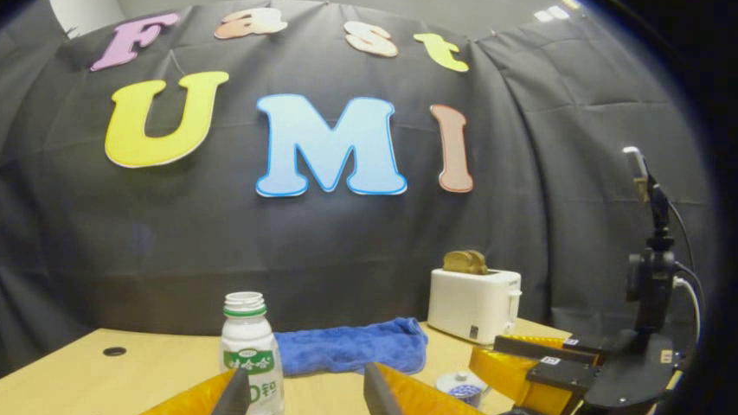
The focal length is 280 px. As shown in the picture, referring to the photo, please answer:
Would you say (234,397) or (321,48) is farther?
(321,48)

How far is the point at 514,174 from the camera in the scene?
36.92 inches

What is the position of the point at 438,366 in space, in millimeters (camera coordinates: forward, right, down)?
(421, 150, 319)

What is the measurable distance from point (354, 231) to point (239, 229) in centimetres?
27.1

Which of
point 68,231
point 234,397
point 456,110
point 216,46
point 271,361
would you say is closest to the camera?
point 234,397

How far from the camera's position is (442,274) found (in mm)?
647

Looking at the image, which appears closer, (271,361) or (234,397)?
(234,397)

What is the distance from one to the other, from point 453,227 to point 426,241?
4.48 inches

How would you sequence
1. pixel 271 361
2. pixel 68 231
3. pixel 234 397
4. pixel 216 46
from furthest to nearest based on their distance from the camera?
1. pixel 216 46
2. pixel 68 231
3. pixel 271 361
4. pixel 234 397

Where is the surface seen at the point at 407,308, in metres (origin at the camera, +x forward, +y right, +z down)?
(0.690, 0.114, 0.299)

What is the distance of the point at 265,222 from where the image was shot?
22.84 inches

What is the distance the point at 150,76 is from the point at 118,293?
701mm

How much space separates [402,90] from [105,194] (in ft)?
3.008

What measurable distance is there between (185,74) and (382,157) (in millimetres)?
620

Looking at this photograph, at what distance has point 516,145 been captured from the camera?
3.221 ft

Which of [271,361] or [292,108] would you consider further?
[292,108]

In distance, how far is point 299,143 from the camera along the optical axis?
644 mm

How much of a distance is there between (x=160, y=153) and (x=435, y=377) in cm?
79.3

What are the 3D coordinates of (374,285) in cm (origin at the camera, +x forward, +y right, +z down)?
(65.9, 1.8, 21.8)

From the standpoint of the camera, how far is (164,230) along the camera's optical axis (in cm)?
48.5

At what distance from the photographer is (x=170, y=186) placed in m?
0.507

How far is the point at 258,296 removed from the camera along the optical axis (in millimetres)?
220

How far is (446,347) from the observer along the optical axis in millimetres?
513
